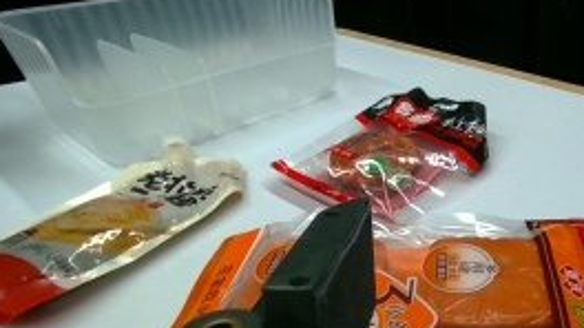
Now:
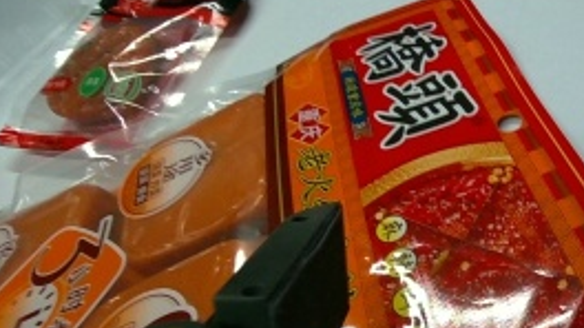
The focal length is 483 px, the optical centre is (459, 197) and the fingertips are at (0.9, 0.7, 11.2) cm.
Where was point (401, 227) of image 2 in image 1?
out of view
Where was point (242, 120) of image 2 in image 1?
[520, 255]
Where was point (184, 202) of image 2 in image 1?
[480, 295]
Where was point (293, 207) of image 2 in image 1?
out of view
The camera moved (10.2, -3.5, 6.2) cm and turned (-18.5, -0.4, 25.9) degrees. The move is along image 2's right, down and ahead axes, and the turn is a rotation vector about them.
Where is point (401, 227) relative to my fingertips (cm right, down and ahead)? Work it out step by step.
In image 1: out of view, so can't triangulate
Depth ≈ 13.1 cm
Right of the camera = (x − centre x) × depth ÷ focal length = (401 − 459) × 13.1 ÷ 483 = -1.6 cm
Down from the camera = (y − centre y) × depth ÷ focal length = (227 − 197) × 13.1 ÷ 483 = 0.8 cm
From the fingertips = (right, down, depth) − fingertips = (-1.6, 0.8, 13.1) − (0.9, 0.7, 11.2) = (-2.5, 0.1, 1.9) cm
Would the fingertips close on that exact spot? no
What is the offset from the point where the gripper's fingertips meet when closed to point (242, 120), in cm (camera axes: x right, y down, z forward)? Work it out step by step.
In image 1: (520, 255)
Lens distortion: small
With the camera's turn undone = (520, 255) rotated by (18.5, 0.4, -25.9) degrees = (509, 68)
Parallax in x = 509 − 242 = 267 px
Pixels from centre = 509 − 459 = 50 px
Depth = (focal length × move right − pixels from centre × move ahead) ÷ parallax = (483 × 10.2 − 50 × 6.2) ÷ 267 = (4926.6 − 310) ÷ 267 = 4616.6 ÷ 267 = 17.3 cm
Right of the camera = (x − centre x) × depth ÷ focal length = (242 − 459) × 17.3 ÷ 483 = -7.8 cm
Down from the camera = (y − centre y) × depth ÷ focal length = (120 − 197) × 17.3 ÷ 483 = -2.8 cm
From the fingertips = (right, down, depth) − fingertips = (-7.8, -2.8, 17.3) − (0.9, 0.7, 11.2) = (-8.7, -3.5, 6.1) cm
Would the fingertips close on that exact spot? no
